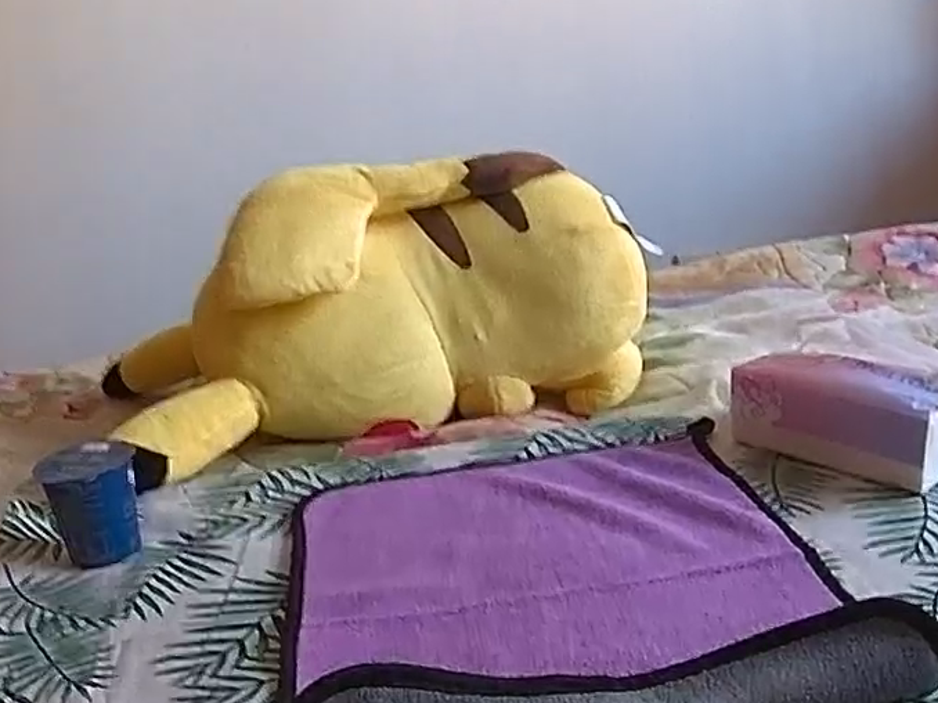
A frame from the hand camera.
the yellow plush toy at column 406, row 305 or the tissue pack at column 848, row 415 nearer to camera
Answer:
The tissue pack is nearer.
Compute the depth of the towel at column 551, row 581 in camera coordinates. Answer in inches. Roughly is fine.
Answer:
Roughly 21 inches.
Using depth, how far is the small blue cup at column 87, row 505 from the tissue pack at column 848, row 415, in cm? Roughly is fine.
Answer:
Close to 48 centimeters.
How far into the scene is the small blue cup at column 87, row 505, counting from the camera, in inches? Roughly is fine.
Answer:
About 24 inches.
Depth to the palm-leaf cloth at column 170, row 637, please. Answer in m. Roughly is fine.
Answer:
0.55 meters.
